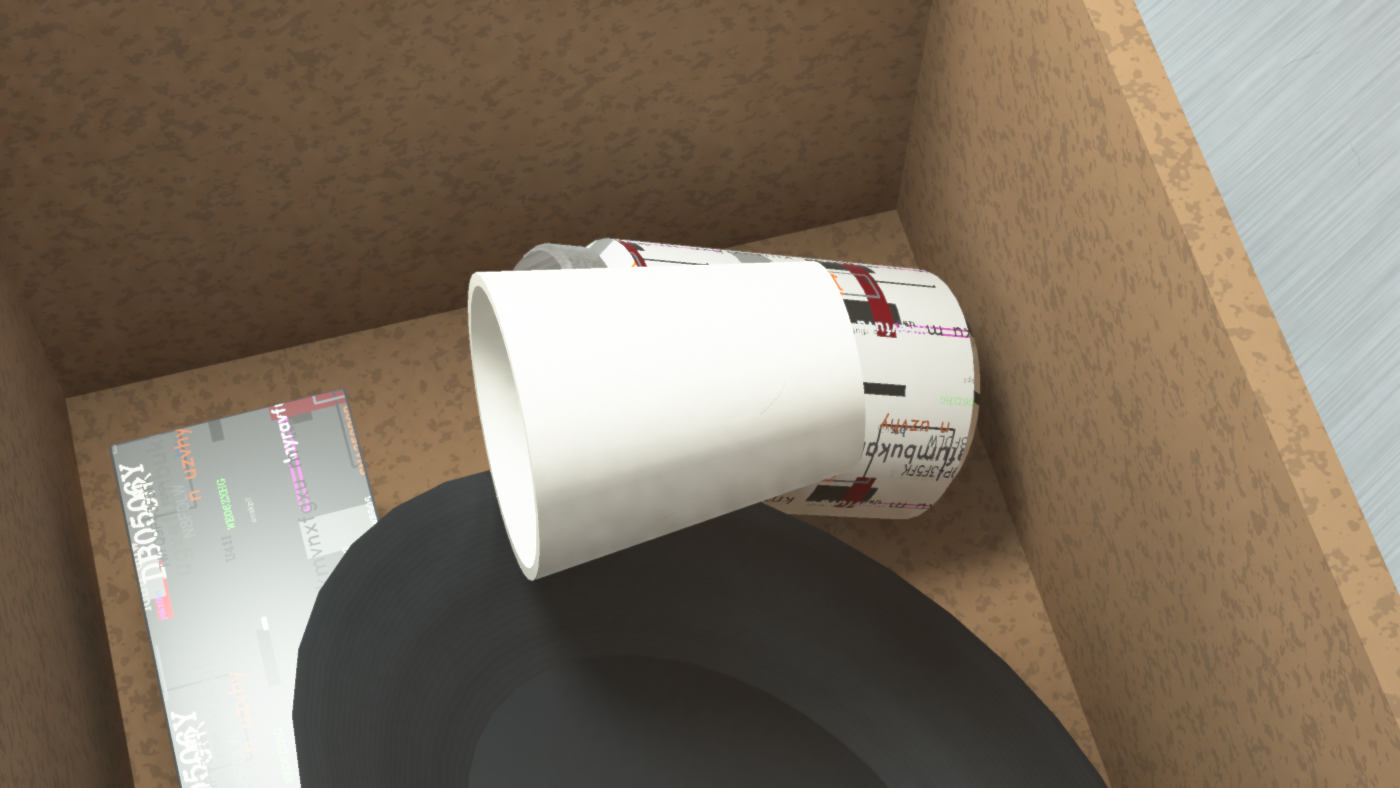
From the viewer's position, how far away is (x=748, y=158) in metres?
0.761

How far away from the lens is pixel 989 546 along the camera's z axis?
75.6 cm

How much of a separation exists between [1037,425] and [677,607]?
0.139m

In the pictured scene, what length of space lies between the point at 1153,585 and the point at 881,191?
0.209 meters

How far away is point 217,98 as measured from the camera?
0.661 metres

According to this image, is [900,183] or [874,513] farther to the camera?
[900,183]

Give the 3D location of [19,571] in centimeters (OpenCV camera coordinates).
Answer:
(-16.3, 4.2, 58.4)

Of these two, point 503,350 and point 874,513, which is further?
point 874,513

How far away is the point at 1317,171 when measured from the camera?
82.8 cm

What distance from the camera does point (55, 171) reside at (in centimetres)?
66.9

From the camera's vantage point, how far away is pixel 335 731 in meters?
0.525

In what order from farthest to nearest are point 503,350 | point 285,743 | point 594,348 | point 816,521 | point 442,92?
1. point 816,521
2. point 442,92
3. point 285,743
4. point 503,350
5. point 594,348

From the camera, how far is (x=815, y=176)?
2.562 ft

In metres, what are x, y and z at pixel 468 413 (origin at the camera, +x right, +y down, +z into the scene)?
(-0.073, 0.006, 0.774)

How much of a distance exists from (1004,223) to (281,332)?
235 mm

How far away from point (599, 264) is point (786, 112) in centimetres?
10.1

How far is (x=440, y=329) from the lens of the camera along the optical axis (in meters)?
0.788

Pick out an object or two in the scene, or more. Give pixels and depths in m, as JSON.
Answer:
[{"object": "cup", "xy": [657, 398], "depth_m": 0.549}]
